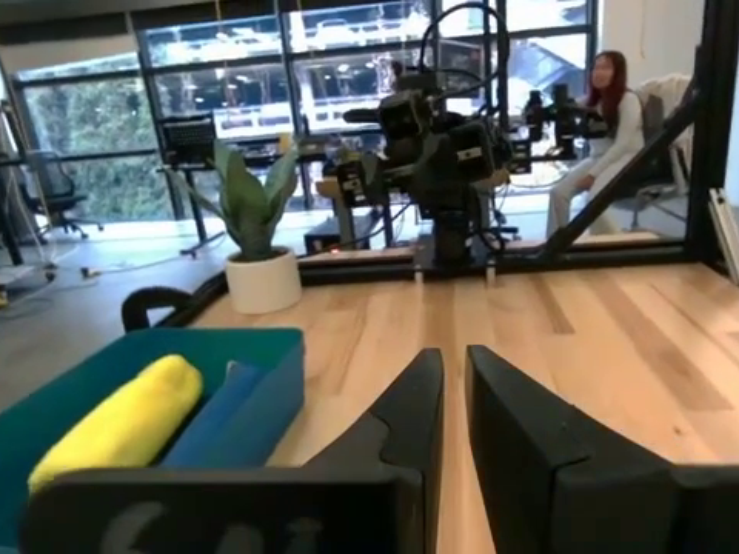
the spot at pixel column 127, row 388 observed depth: 0.43 m
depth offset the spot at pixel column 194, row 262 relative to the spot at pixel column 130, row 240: -0.79 m
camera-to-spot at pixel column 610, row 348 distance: 0.50 m
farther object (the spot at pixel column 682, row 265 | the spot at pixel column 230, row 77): The spot at pixel column 230, row 77
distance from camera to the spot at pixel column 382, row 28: 3.49 m
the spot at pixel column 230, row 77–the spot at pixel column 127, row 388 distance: 3.77 m
